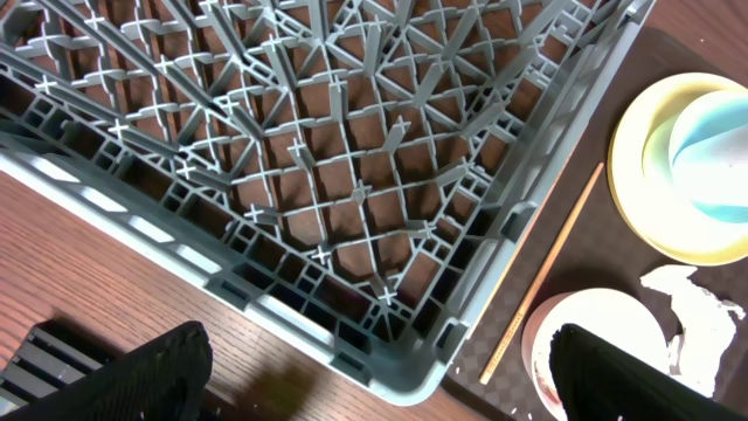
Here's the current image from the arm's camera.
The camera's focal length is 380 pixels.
The sideways direction that takes the gripper away from the grey rack at (167, 128) is right.
The side of the image the white tissue must move toward to reach the grey rack at (167, 128) is the left.
The way the grey rack at (167, 128) must go, vertically in the frame, to land at the white tissue is down.
